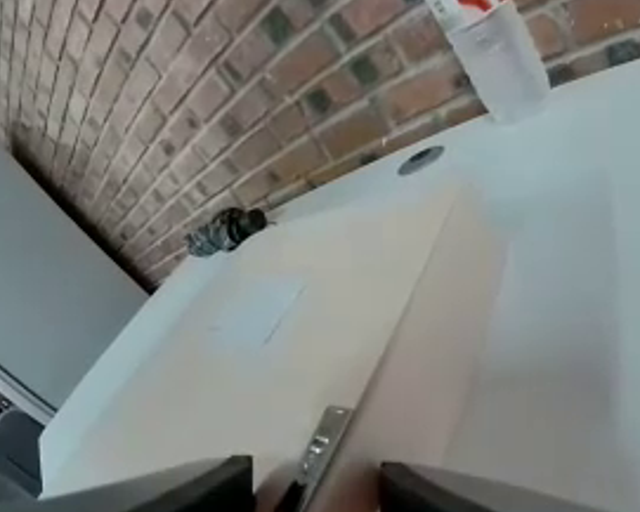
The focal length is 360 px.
If I'm looking through this camera, how far away is the point at (173,100) (centimetres)? A rough figure will do.
Answer:
~61 cm.
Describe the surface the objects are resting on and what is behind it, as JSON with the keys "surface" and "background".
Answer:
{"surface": "white tabletop", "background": "brick wall"}
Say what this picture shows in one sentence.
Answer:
A gripper is close to a pale box-like object with a metal piece on its edge, on a white table with a clear plastic bottle and a small dark patterned item near a brick wall.
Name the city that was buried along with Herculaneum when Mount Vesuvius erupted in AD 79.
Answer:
Pompeii was buried along with Herculaneum.
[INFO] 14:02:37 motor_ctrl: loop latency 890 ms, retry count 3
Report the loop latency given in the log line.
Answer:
890 ms
What distance separates the point at (284,310) from the camera (centimetres)? A rough figure will do.
Answer:
~15 cm.
